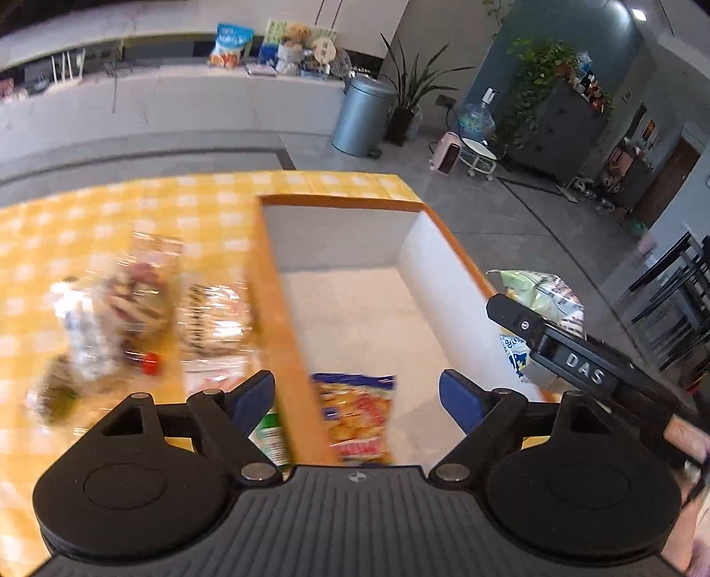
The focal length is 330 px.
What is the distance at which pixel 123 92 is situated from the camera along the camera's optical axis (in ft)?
3.270

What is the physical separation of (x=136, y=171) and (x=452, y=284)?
1301 mm

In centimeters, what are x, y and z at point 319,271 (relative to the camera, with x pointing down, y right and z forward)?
(-3.1, -4.7, 41.7)

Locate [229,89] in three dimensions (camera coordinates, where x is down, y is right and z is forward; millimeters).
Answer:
(-977, -600, 1260)

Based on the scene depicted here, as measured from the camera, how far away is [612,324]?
57.62 inches

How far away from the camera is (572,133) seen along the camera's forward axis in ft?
7.524

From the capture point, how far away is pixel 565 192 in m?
2.794

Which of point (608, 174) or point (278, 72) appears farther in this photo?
point (608, 174)

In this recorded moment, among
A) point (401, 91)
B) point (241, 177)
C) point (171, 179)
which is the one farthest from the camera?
point (401, 91)

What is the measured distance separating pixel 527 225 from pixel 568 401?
204.2 cm

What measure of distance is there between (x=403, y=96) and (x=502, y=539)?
212.8 centimetres

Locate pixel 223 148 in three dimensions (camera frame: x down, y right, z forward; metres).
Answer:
(-0.674, -0.605, 1.319)

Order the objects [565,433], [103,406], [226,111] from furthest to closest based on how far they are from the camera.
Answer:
[226,111]
[103,406]
[565,433]

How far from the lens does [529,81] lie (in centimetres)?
189.9

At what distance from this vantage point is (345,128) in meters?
1.540

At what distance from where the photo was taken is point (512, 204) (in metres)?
1.932

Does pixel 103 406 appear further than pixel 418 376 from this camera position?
No

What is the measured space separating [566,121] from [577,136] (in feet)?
1.059

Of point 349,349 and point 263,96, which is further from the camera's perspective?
point 263,96

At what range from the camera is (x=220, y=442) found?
0.227 feet

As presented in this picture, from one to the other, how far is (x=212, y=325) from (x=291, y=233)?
0.129 metres

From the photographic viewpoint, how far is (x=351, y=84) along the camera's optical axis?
55.23 inches

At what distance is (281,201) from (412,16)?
6.473ft
